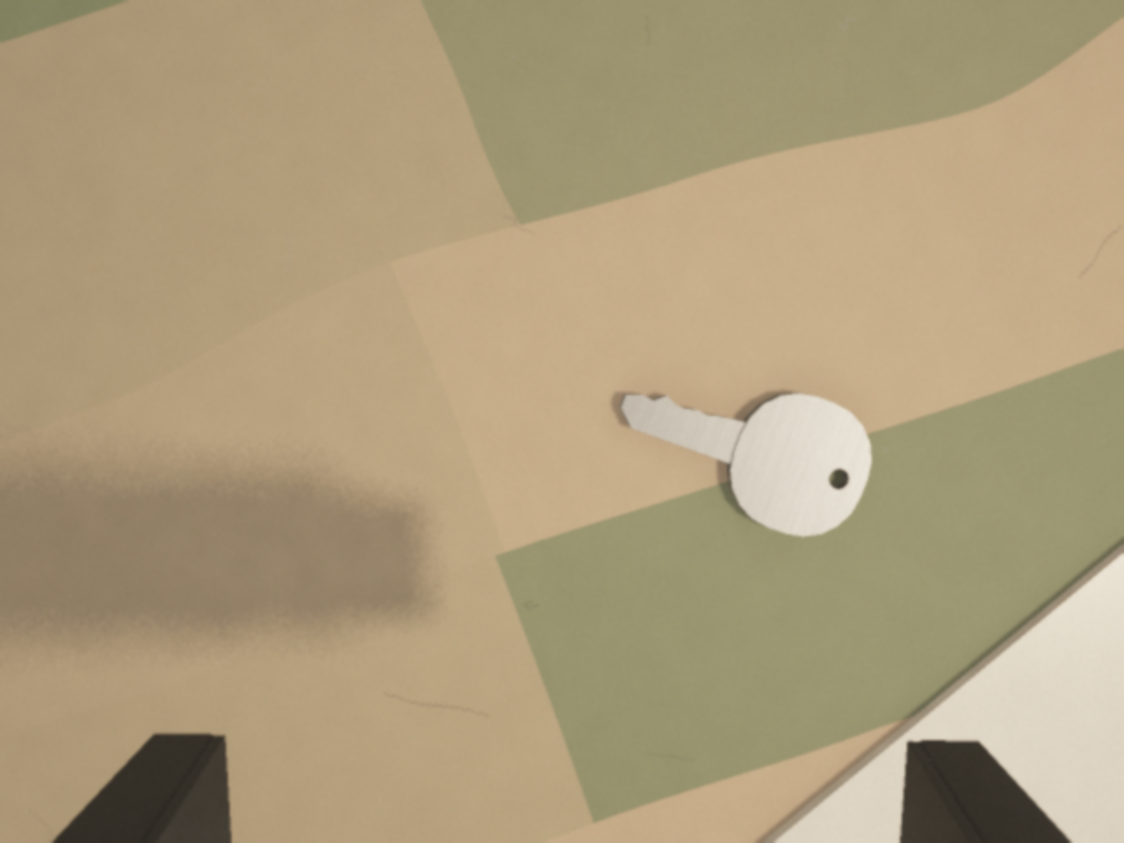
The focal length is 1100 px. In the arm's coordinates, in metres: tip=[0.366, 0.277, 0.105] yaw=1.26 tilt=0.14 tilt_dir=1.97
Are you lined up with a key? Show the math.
Key: pixel (773, 455)
Going straight down, the gripper lands at: (519, 612)
Offset right in the image ≈ 0.046 m
Offset up in the image ≈ 0.030 m
Image right, in the arm's axes = (cos(yaw), sin(yaw)) = (cos(1.26), sin(1.26)) = (0.306, 0.952)
Image up, in the arm's axes = (-sin(yaw), cos(yaw)) = (-0.952, 0.306)
Move = offset right × image right + offset up × image up = 0.046 × (0.306, 0.952) + 0.030 × (-0.952, 0.306) = (-0.014, 0.053) m
Goal = tip + move = (0.366, 0.277) + (-0.014, 0.053) = (0.352, 0.330) m
Distance to move = √((-0.014)² + 0.053²) = 0.055 m
Lined up (within 0.02 m)? 0.055 ≥ 0.02, so no
